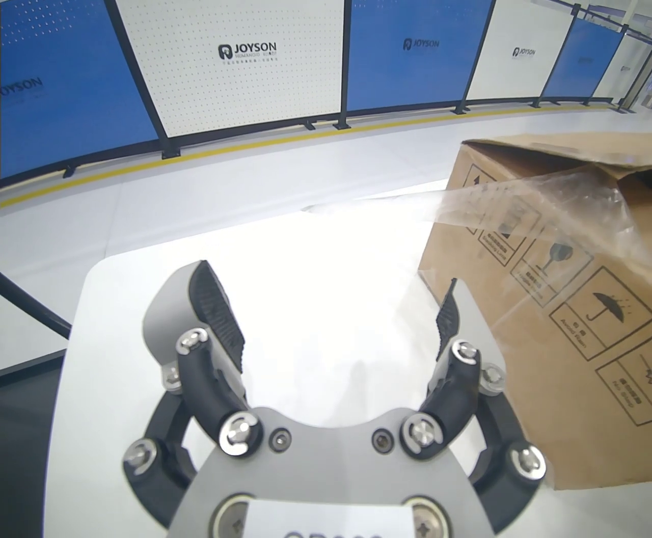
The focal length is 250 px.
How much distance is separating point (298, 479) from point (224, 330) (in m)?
0.066

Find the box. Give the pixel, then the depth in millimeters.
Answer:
[540, 315], 153 millimeters

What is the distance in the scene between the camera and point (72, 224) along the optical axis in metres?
1.318

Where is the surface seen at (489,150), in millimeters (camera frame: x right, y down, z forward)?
(114, -87, 173)

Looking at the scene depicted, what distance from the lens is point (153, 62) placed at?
4.706ft

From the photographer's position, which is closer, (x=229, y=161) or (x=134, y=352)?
(x=134, y=352)

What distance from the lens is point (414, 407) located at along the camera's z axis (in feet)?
0.702

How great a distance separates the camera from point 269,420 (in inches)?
2.45

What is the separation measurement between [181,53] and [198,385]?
220.1 centimetres

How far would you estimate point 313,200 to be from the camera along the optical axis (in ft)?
4.933

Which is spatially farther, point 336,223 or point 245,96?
point 245,96

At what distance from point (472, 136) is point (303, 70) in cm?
165.1

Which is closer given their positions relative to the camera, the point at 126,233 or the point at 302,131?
the point at 126,233

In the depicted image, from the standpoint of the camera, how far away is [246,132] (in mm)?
2001

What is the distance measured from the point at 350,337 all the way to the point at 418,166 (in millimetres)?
1890

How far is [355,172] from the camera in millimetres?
1744

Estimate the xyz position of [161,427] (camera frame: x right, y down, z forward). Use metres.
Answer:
(-0.055, 0.051, 0.075)

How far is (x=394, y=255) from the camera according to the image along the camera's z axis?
1.085ft
